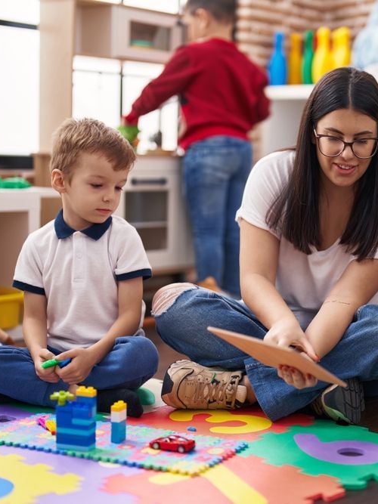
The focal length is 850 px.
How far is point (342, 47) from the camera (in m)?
4.176
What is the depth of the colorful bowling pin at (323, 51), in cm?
421.9
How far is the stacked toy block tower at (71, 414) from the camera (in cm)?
171.4
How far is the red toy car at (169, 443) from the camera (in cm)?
172.5
